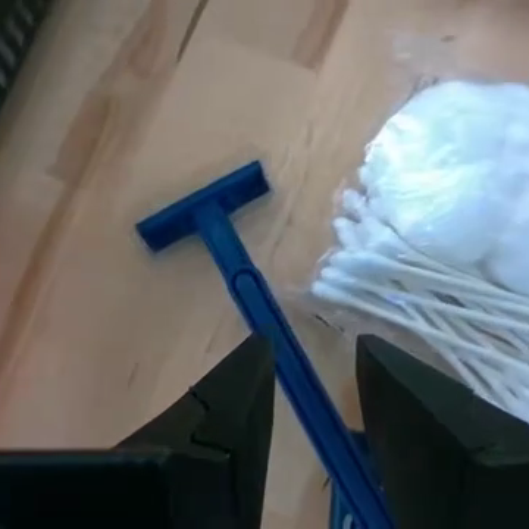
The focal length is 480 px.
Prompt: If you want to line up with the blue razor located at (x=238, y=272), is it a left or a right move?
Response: left

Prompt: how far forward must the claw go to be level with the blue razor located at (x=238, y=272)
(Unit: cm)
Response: around 3 centimeters

